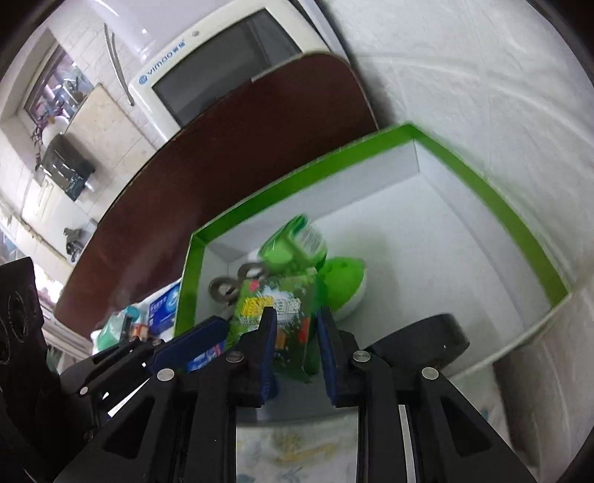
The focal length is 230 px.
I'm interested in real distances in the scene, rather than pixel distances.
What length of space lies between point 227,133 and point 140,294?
30.4 centimetres

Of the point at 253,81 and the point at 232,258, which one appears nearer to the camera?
the point at 253,81

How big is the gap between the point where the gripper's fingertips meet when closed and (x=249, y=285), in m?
0.034

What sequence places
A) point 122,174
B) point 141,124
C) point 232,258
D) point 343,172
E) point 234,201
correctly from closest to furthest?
point 343,172, point 234,201, point 232,258, point 141,124, point 122,174

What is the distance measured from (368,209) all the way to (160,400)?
23.0 centimetres

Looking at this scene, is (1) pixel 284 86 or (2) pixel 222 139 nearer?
(1) pixel 284 86

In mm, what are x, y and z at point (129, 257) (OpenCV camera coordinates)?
(-236, 4, 264)

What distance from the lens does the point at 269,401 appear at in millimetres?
163

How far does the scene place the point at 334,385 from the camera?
6.8 cm

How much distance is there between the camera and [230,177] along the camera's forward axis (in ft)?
0.719

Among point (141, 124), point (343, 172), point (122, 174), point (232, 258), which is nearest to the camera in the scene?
point (343, 172)

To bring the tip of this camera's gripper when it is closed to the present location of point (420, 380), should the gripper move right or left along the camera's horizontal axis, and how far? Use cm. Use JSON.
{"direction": "right", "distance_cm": 4.1}

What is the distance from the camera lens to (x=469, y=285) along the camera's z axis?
138 mm

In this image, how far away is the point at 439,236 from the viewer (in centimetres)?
17.2

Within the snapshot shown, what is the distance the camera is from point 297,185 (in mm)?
220

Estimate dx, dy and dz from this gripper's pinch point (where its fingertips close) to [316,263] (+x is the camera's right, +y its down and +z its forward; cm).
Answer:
(1.2, -3.1, 1.7)

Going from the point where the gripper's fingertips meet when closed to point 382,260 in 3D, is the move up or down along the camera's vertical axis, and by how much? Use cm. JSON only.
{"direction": "up", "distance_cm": 3.1}

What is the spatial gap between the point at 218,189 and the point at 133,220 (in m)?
0.119

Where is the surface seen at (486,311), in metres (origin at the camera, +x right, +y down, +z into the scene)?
(0.139, 0.042, 0.120)

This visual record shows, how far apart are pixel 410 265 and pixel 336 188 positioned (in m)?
0.107

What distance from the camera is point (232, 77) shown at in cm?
18.2

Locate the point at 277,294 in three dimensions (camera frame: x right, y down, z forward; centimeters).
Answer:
(-1.0, 2.2, 12.2)

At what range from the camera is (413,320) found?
0.150 metres

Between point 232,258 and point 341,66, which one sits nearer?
point 341,66

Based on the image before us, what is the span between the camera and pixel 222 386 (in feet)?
0.199

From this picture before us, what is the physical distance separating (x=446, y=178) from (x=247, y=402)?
0.212 metres

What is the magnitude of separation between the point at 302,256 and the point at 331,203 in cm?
12.1
